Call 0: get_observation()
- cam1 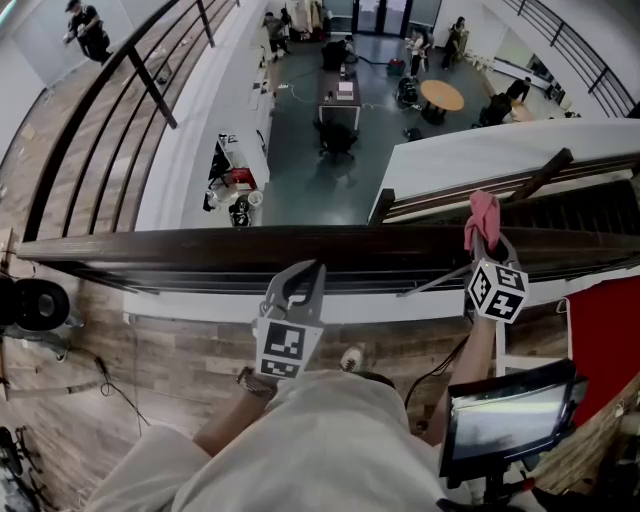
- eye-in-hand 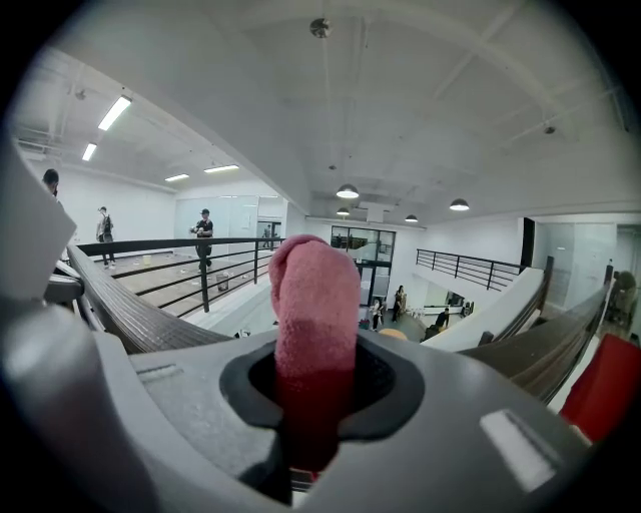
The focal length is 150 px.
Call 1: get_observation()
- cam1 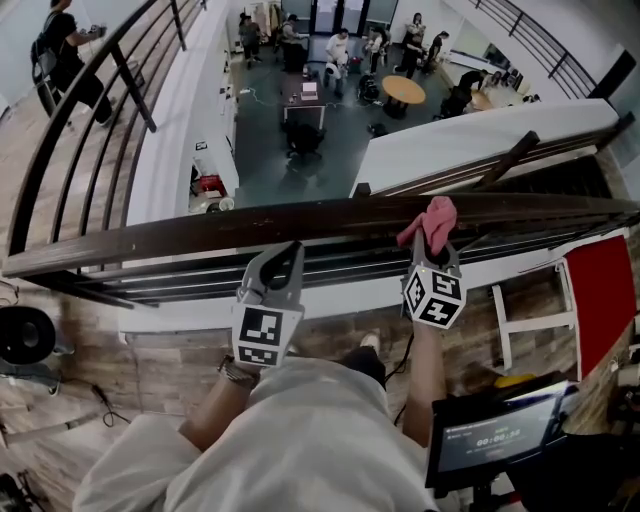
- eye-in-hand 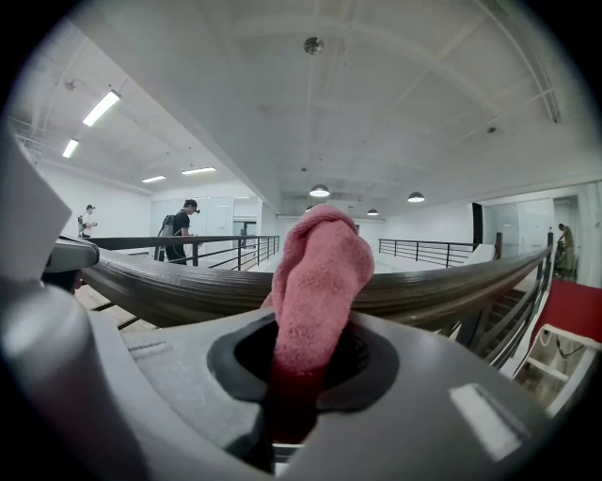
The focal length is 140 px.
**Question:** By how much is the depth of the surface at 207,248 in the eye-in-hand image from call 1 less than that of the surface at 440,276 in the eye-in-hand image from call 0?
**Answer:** 0.80 m

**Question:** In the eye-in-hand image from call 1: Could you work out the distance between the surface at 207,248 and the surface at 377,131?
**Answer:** about 6.06 m

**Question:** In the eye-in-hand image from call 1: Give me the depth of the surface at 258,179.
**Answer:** about 3.03 m

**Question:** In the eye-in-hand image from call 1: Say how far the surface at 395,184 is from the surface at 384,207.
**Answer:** about 1.93 m

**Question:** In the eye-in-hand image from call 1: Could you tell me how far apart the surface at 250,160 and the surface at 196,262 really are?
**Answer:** about 2.06 m

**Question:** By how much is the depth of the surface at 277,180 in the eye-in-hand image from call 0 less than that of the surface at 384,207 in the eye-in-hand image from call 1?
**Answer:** 3.95 m

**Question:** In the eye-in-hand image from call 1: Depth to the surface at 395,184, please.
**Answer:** about 5.03 m

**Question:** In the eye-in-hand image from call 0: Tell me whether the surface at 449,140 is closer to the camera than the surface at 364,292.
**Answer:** yes

